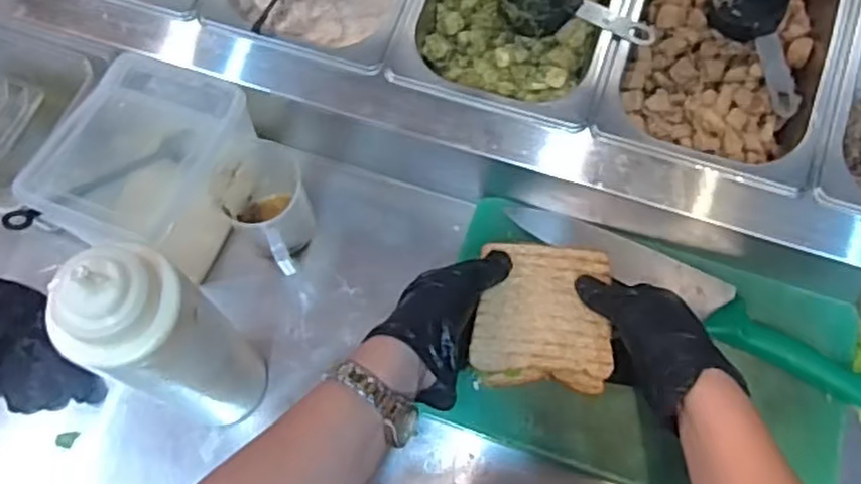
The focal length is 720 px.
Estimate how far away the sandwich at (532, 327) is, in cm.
56.2
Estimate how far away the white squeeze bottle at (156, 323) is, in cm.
50.5
